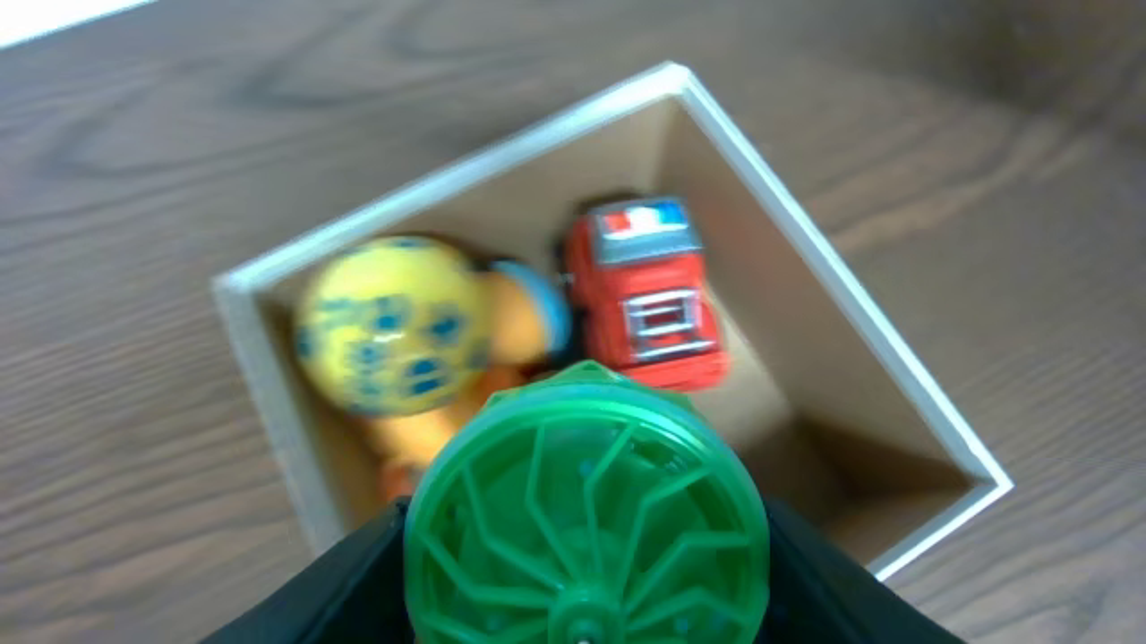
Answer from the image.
After rotating this photo by 360 degrees, is the yellow lettered ball at (391, 315) to the right or left of the round green spoked toy at (586, 525)?
Answer: left
Suppose a depth sensor's output is colored so far things are bright and near things are dark. Which of the round green spoked toy at (586, 525) or the yellow lettered ball at (391, 315) shows up brighter?
Answer: the yellow lettered ball
Compared with the right side of the image, does the left side show less or more of the yellow lettered ball at (391, 315)?
Answer: more
